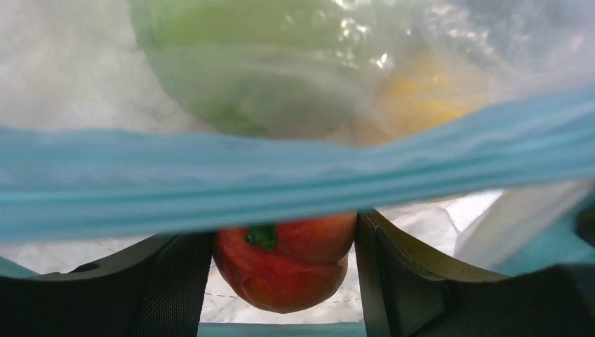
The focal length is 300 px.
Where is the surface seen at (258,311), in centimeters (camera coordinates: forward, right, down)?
(20.6, -2.8, 9.4)

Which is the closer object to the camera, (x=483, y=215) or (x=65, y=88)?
(x=65, y=88)

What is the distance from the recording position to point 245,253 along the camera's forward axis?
11.9cm

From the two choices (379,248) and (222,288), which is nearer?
(379,248)

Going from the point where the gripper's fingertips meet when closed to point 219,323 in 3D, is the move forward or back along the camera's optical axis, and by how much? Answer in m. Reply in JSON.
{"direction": "forward", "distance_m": 0.050}

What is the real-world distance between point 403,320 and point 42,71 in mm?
166

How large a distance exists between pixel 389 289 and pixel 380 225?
25 mm

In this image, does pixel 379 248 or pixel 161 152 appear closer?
pixel 379 248

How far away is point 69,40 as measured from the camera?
0.417 feet

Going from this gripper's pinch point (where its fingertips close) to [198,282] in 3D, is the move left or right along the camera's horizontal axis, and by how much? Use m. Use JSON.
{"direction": "left", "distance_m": 0.033}

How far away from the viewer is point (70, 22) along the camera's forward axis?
0.13m

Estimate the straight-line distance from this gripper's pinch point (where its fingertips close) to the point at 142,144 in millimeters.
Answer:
80

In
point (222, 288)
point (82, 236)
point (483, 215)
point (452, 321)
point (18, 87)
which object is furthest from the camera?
point (483, 215)

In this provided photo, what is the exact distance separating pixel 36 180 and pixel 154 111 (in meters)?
0.06

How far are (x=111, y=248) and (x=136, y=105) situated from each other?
77mm

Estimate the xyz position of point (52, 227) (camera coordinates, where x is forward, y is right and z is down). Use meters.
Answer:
(0.152, -0.126, 0.028)

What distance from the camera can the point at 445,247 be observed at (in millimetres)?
259

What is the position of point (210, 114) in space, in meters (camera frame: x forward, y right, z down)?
(0.167, -0.049, -0.032)

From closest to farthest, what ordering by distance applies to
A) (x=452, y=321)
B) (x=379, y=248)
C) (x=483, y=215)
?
(x=452, y=321) < (x=379, y=248) < (x=483, y=215)

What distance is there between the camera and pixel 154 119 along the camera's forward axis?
0.496 ft

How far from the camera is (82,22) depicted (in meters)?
0.13

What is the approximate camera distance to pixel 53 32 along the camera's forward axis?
0.12 m

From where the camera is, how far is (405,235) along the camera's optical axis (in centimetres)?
10.3

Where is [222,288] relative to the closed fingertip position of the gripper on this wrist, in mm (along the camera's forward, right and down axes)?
(43, -42, 55)

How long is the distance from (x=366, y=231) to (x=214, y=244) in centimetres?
6.4

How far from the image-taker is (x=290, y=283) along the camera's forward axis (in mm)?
116
